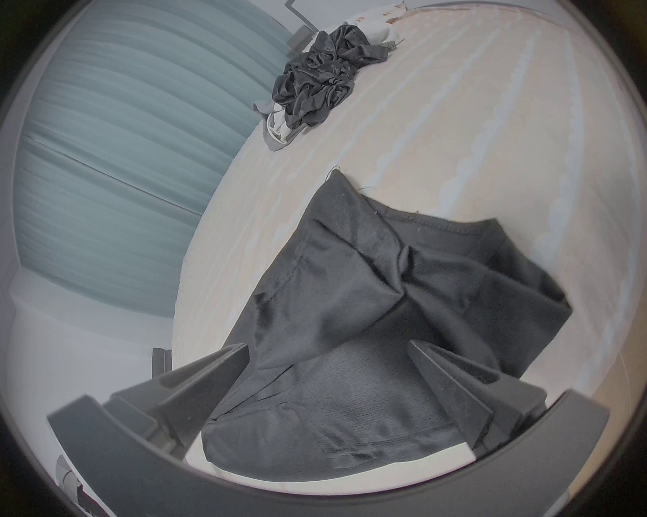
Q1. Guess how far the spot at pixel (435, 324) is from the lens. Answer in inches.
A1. 3.5 in

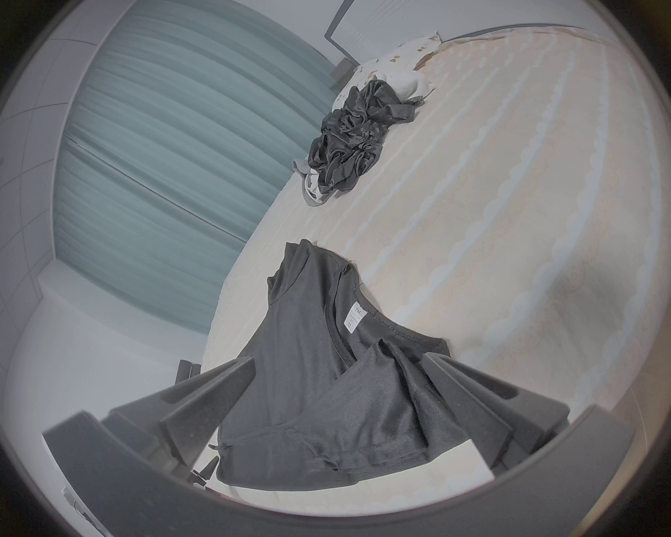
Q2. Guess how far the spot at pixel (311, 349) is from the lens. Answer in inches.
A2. 9.9 in

